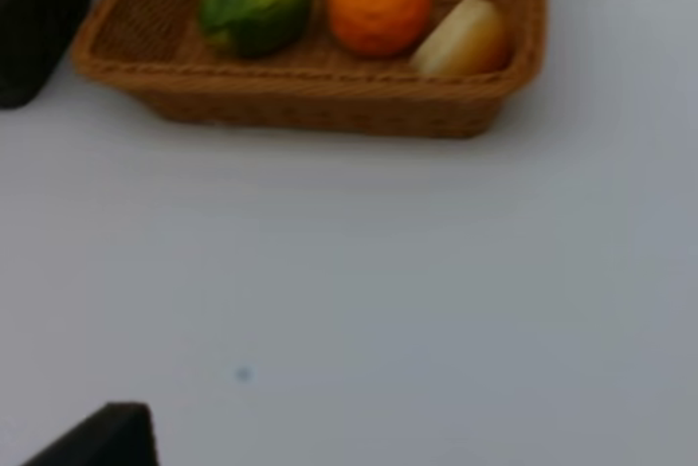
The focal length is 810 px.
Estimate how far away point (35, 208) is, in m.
0.514
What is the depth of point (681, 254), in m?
0.475
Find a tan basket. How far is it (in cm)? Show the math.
Location: (138, 43)
Edge pixels: (88, 16), (546, 26)
Size in pixels = √((546 − 88)² + (26 − 16)²) = 458 px
Physical size ≈ 29.2 cm
Depth = focal length × physical size / size in pixels = 810 × 29.2 / 458 = 51.6 cm
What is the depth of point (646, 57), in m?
0.599
